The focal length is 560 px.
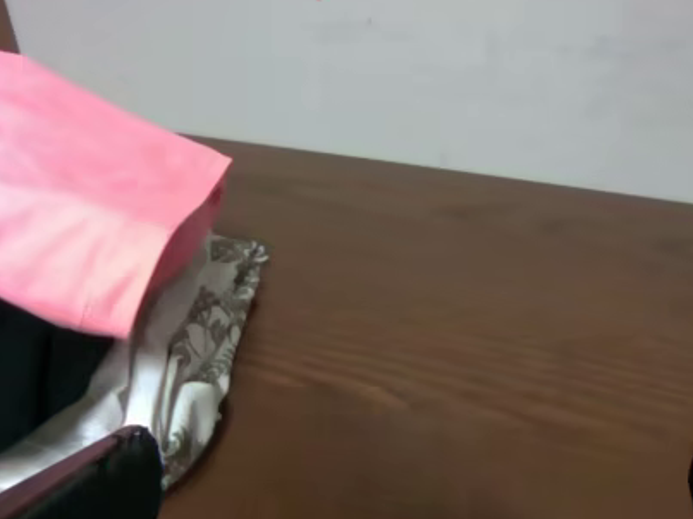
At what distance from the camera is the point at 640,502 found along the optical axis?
0.266m

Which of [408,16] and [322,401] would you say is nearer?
[322,401]

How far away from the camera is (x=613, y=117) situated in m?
0.534

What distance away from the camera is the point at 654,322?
0.388m

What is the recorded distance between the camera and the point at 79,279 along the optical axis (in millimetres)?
233

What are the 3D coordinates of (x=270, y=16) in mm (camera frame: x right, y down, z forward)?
(-75, -250, 585)

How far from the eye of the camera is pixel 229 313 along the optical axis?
35.1cm

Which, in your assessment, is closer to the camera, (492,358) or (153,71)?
(492,358)

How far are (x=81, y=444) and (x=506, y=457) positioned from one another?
0.660 ft

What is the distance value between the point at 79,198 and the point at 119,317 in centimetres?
5.3

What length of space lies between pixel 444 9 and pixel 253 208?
10.45 inches

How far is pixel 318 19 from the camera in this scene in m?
0.572

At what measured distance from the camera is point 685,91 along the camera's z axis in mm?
503

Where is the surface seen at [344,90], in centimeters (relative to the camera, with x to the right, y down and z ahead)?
(0.0, -18.1, 60.2)

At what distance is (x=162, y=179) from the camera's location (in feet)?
0.902

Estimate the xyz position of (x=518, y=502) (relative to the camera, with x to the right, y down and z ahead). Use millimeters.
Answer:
(86, 121, 269)

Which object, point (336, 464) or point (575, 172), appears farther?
point (575, 172)

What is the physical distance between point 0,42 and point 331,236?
0.477m

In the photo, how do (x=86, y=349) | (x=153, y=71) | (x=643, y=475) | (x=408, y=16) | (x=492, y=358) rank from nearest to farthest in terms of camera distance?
(x=86, y=349) → (x=643, y=475) → (x=492, y=358) → (x=408, y=16) → (x=153, y=71)

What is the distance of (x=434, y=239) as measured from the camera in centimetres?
48.4

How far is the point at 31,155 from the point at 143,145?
49mm

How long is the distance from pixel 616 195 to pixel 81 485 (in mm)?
598

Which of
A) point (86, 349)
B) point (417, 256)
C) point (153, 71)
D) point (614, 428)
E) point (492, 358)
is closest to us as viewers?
point (86, 349)
